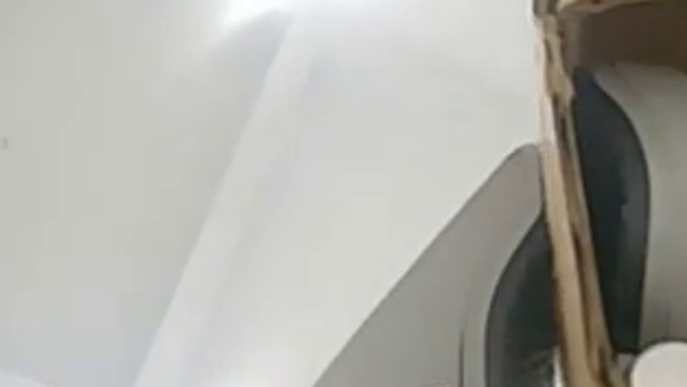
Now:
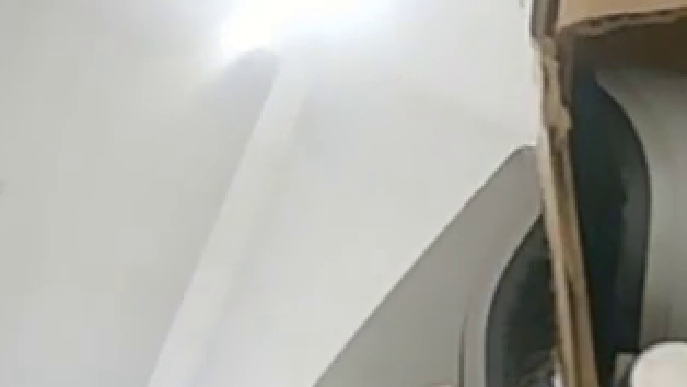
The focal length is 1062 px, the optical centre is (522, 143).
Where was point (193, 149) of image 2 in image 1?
[200, 108]
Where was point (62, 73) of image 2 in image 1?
[69, 30]
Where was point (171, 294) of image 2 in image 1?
[178, 252]
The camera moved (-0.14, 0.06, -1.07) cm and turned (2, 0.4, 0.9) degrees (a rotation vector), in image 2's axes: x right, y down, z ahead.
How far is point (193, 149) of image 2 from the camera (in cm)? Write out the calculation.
Same point in image 1: (200, 108)
Lens distortion: small
Corrected for the turn = (200, 108) rotated by (-2, -0.4, -0.9) degrees = (192, 150)
Disparity in x = 192 - 193 = -1 px, too small to triangulate
Depth by eye ≈ 426.6 cm
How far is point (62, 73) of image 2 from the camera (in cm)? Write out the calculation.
Same point in image 1: (69, 30)
Lens distortion: too large to triangulate
Depth by eye ≈ 421.2 cm
